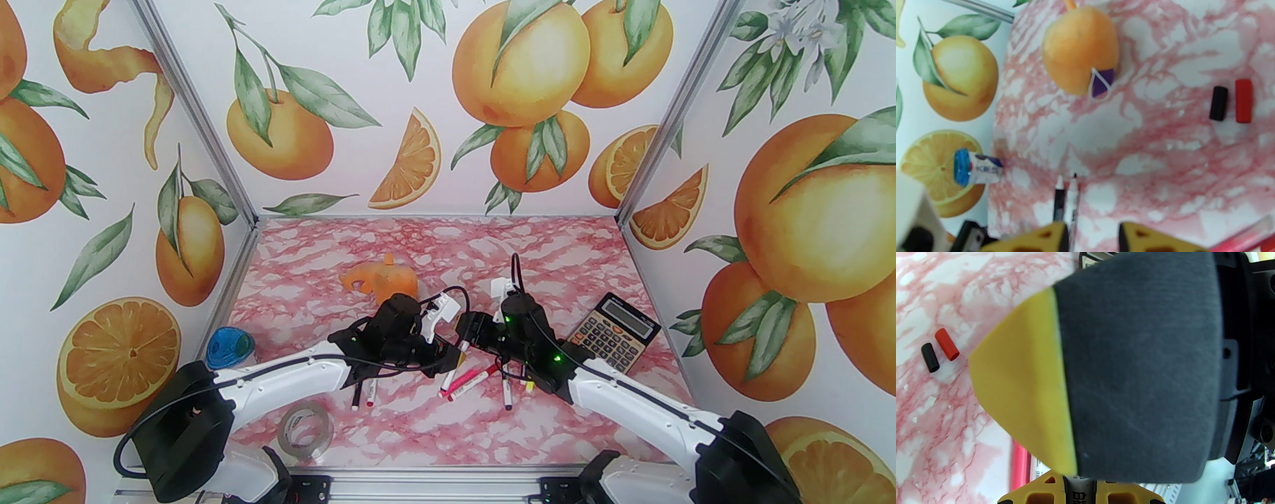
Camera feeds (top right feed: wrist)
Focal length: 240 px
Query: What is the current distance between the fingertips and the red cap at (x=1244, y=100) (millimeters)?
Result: 163 millimeters
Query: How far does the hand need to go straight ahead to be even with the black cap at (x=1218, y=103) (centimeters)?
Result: 11.9 centimeters
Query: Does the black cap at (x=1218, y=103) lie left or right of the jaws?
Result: right
